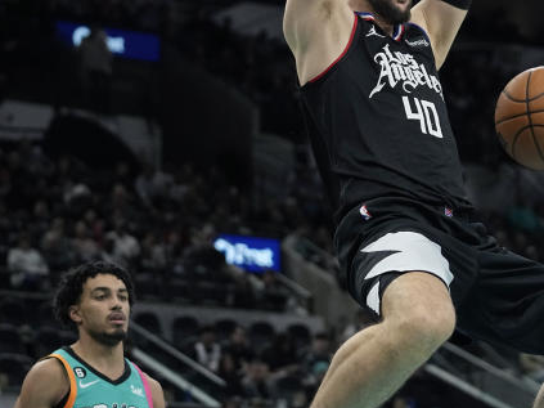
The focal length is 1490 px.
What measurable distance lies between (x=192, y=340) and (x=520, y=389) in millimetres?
4171

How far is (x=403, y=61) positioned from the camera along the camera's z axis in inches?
221

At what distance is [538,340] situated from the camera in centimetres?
537

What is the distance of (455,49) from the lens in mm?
31079

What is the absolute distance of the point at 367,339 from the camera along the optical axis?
5.09m

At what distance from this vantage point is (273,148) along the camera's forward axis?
2747cm

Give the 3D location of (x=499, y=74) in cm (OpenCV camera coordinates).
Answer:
(481, -274, 3129)

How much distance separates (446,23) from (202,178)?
797 inches

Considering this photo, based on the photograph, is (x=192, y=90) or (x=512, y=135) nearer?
(x=512, y=135)

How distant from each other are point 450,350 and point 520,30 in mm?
18530

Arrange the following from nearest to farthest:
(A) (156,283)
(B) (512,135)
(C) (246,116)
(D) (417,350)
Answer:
(D) (417,350)
(B) (512,135)
(A) (156,283)
(C) (246,116)

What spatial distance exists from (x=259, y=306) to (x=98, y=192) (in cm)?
382

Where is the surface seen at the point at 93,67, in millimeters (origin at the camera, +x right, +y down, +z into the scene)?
(-3099, -2374, 26239)

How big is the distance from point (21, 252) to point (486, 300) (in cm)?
1311

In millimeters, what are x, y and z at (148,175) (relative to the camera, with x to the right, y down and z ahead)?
(-1959, -456, 24078)

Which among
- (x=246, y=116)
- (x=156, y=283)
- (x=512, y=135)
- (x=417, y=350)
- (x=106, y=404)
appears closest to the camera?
(x=417, y=350)

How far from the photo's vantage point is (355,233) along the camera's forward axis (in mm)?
5343

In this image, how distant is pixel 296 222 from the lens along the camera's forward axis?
24.0 m

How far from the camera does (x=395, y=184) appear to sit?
534cm

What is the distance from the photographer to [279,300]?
20.7 meters

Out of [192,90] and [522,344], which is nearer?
[522,344]

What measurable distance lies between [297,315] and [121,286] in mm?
12886

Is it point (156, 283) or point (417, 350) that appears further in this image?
point (156, 283)
